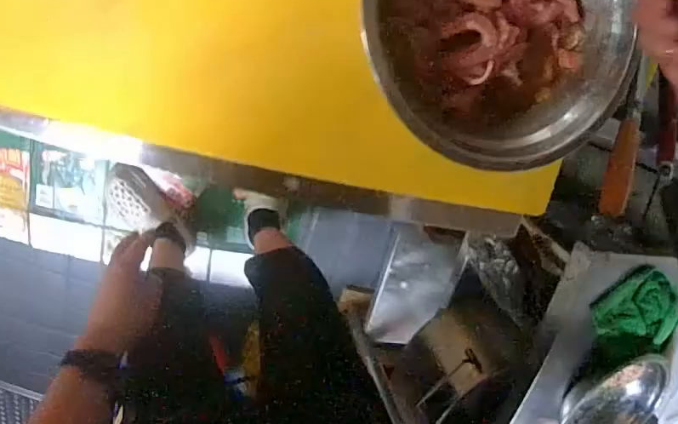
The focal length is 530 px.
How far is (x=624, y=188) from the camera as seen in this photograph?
446 millimetres

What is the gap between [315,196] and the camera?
1178 mm

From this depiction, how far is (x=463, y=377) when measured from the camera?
2.482 feet

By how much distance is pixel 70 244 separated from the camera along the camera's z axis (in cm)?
114.9

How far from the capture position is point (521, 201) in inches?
18.41

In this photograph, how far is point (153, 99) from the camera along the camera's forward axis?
0.384 meters

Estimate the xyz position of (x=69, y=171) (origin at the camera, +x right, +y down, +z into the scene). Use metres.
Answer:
(-0.612, -0.067, 1.083)

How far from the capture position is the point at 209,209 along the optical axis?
46.39 inches

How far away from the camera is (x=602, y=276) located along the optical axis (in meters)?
0.561

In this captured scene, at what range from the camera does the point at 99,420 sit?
0.484 metres
